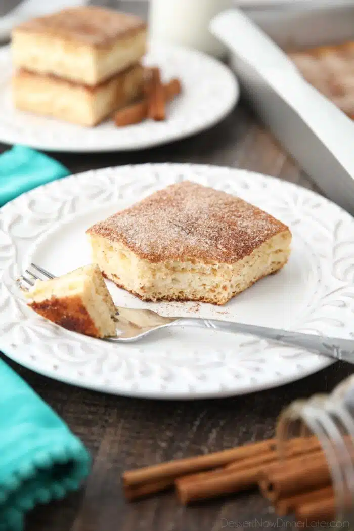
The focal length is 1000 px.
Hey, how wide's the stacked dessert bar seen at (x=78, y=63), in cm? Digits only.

7.4

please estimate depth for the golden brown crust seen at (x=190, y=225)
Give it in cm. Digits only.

46.4

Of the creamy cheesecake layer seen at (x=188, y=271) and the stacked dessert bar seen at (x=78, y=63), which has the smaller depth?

creamy cheesecake layer

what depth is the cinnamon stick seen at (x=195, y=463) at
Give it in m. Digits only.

0.368

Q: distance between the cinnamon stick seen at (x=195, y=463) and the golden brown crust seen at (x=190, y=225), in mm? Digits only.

133

